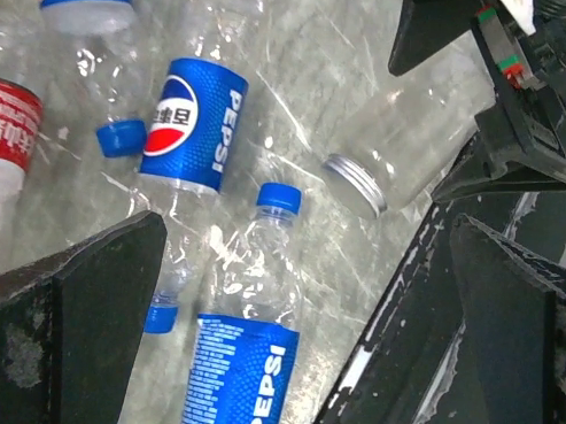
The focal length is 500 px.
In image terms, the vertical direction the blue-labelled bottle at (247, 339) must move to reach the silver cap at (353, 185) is up.
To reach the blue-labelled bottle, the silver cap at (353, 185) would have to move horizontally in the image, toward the left.
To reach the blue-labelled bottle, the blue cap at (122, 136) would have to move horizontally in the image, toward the right.
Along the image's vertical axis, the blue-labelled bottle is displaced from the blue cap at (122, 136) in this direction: down.
